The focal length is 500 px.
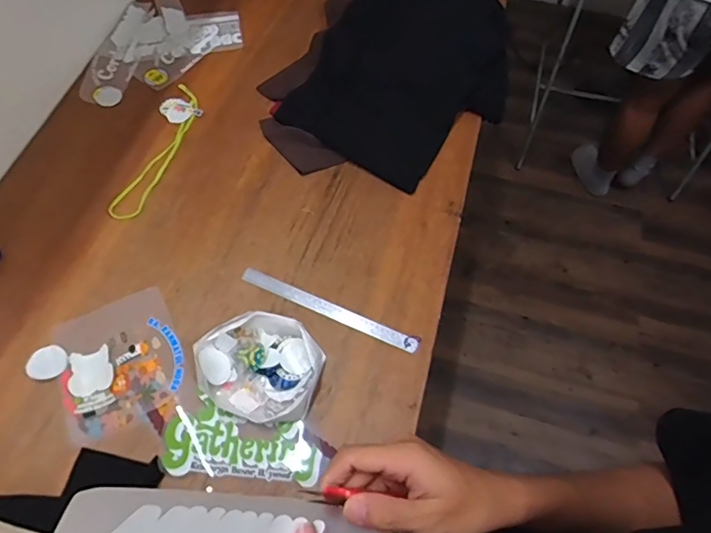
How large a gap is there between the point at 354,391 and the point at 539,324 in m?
1.10

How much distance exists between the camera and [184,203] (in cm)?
97.7

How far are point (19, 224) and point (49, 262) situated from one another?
0.11 meters

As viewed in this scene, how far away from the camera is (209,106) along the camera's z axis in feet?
3.60

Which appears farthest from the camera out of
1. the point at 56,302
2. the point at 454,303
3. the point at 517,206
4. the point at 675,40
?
the point at 517,206

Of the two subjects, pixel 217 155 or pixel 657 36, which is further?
pixel 657 36

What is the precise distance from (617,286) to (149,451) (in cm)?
164.8

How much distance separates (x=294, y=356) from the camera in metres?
0.81

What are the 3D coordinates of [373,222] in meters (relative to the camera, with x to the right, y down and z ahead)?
(0.034, -0.086, 0.964)

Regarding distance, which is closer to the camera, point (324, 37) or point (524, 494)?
point (524, 494)

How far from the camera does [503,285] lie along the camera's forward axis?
5.755ft

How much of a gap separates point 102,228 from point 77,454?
406 millimetres

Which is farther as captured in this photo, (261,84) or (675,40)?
(675,40)

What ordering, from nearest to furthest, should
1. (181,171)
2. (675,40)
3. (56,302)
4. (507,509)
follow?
(507,509)
(56,302)
(181,171)
(675,40)

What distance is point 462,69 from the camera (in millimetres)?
1195

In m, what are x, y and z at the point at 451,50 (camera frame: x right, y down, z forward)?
(0.229, -0.514, 1.186)

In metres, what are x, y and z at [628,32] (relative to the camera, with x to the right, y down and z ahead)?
(0.780, -0.671, 1.429)

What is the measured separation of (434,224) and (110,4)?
37.55 inches

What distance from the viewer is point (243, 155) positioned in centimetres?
103.3

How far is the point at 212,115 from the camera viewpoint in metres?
1.08

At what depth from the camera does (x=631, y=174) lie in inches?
77.08

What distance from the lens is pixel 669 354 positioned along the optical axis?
1.73 metres

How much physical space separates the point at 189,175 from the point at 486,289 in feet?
3.67
